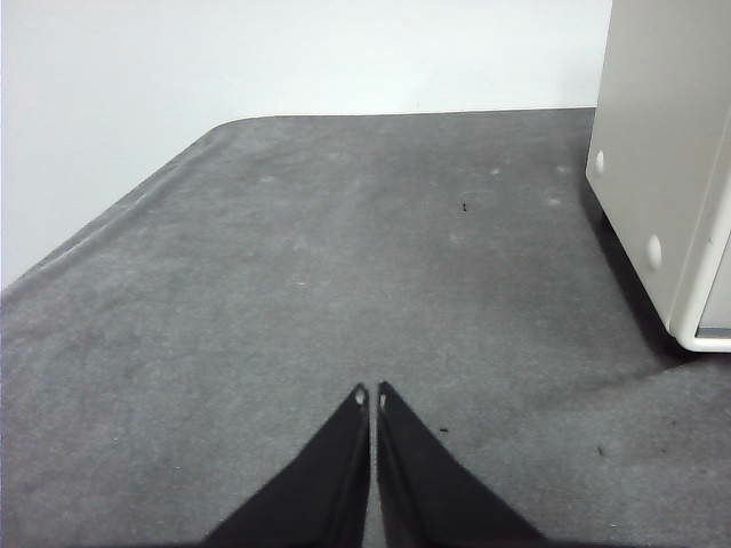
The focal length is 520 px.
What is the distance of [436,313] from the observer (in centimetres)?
33.5

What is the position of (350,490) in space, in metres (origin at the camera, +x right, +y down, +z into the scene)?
(-0.004, 0.033, 0.080)

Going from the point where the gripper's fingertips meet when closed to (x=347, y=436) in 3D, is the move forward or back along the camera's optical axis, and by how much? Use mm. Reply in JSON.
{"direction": "back", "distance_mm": 41}

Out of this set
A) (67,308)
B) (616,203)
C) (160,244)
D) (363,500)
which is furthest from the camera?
(160,244)

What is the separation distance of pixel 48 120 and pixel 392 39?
19.58 inches

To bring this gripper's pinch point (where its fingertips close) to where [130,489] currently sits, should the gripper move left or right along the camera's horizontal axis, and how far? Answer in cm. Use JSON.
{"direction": "left", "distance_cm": 11.4}

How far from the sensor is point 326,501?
7.3 centimetres

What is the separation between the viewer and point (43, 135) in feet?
2.46

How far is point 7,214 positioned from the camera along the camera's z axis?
0.82 metres

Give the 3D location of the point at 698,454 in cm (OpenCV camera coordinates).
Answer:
(14.7, 8.2, 23.5)

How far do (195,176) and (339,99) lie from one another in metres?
0.23

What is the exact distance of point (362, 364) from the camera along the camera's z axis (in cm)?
30.0

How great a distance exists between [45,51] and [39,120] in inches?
3.91

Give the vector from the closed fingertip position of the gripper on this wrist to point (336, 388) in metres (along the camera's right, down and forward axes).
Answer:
(-0.021, 0.036, 0.153)

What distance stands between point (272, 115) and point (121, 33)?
0.21 m

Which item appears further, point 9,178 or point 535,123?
point 9,178

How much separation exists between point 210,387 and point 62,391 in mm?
88

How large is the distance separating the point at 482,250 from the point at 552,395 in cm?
15.0

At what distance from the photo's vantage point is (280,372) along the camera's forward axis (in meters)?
0.30

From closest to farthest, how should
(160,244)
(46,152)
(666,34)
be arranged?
(666,34), (160,244), (46,152)

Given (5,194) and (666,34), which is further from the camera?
(5,194)

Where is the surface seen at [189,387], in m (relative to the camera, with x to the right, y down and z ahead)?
(-0.105, 0.065, 0.296)

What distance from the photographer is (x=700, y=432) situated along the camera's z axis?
245 millimetres

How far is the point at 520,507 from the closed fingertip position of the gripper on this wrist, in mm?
130

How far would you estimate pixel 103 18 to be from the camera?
662 millimetres

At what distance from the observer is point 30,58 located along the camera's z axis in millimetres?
694

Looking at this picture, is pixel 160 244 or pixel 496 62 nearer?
pixel 160 244
